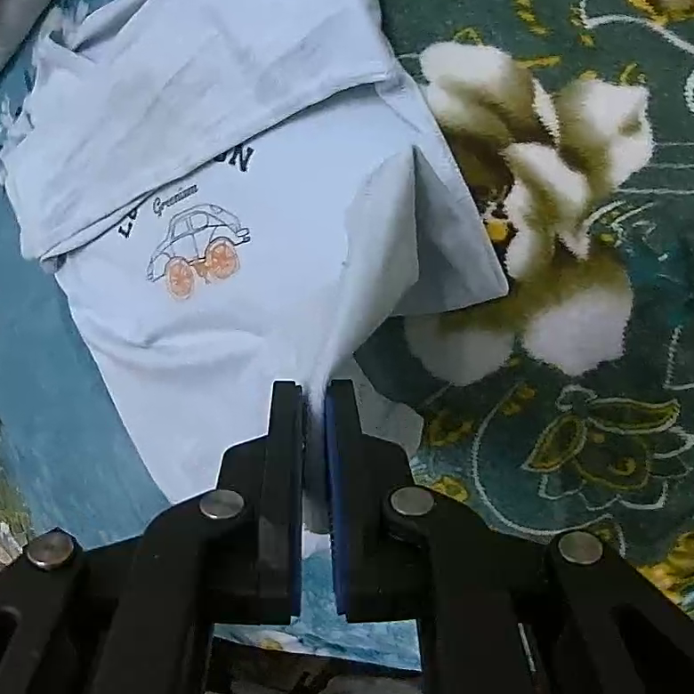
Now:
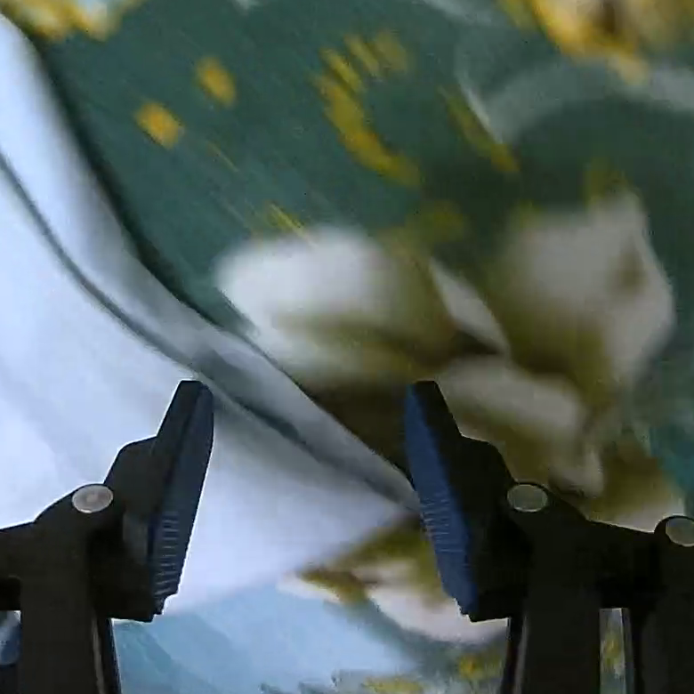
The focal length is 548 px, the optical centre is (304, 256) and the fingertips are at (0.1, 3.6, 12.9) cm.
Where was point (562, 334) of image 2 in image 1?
[590, 148]
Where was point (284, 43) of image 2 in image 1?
out of view
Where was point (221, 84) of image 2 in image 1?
out of view
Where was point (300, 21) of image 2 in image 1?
out of view
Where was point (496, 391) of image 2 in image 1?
[546, 168]
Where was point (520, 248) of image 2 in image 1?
[582, 93]
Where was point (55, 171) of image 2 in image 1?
out of view
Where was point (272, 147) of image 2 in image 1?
out of view
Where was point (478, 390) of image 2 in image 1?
[537, 163]
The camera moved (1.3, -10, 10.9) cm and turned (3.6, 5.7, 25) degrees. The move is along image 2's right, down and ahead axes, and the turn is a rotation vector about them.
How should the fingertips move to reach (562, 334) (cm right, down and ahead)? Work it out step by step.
Same point in image 1: (590, 148)
Lens distortion: too large to triangulate
Depth ≈ 12.4 cm
Right of the camera ≈ 6.4 cm
Down from the camera ≈ 1.9 cm
Offset = (right, down, depth) - fingertips = (6.4, 1.9, 12.4) - (0.1, 3.6, 12.9) = (6.3, -1.7, -0.5) cm
If I closed now, would that point be between the fingertips? no
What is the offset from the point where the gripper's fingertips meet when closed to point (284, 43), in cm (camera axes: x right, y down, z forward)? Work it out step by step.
Same point in image 1: out of view, so can't triangulate
Depth ≈ 12.5 cm
Right of the camera ≈ -0.5 cm
Down from the camera ≈ -5.2 cm
Offset = (right, down, depth) - fingertips = (-0.5, -5.2, 12.5) - (0.1, 3.6, 12.9) = (-0.6, -8.8, -0.4) cm
If I closed now, would that point be between the fingertips? no
